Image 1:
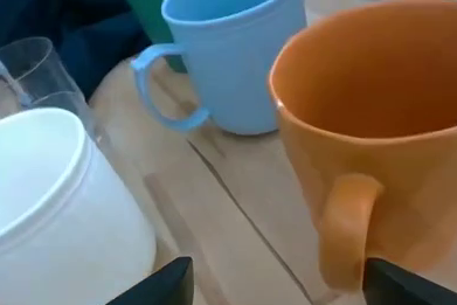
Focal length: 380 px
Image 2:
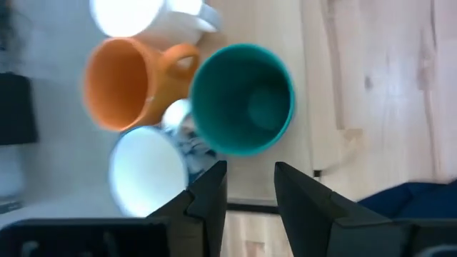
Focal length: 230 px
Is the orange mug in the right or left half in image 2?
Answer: left
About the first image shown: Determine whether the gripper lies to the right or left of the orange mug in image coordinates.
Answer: left
